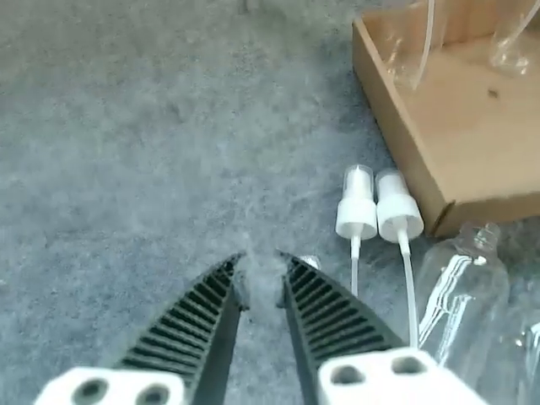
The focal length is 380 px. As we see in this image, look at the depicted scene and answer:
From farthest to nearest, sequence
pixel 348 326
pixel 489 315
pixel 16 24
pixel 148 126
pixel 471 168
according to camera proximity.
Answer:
pixel 16 24, pixel 148 126, pixel 471 168, pixel 489 315, pixel 348 326

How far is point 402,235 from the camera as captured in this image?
0.20 meters

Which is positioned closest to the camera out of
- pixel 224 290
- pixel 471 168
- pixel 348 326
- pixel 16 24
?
pixel 348 326

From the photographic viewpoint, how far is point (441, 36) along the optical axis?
279 mm

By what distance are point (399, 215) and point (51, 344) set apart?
0.681 feet

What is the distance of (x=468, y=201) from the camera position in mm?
185

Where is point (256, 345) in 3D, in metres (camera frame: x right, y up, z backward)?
(-0.007, -0.077, -0.204)

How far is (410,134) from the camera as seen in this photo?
210 mm

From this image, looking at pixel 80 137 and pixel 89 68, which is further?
pixel 89 68

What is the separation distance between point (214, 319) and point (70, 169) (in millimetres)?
226

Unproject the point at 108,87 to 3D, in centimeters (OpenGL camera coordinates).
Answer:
(-13.1, 9.4, -31.3)

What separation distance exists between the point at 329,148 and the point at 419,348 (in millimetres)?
132

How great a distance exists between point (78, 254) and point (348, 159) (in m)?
0.18

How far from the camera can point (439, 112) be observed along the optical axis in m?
0.26

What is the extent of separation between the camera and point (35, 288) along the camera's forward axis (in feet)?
0.78

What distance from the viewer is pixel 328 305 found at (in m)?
0.10

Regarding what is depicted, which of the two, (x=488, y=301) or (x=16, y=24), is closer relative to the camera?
(x=488, y=301)

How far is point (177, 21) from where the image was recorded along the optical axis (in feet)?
1.12

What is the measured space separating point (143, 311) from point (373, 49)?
0.697 ft

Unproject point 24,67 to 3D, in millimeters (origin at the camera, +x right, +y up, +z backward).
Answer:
(-218, 119, -338)

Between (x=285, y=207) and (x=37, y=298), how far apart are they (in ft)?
0.53

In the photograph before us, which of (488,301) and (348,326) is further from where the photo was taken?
(488,301)

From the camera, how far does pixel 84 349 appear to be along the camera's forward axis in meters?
0.21
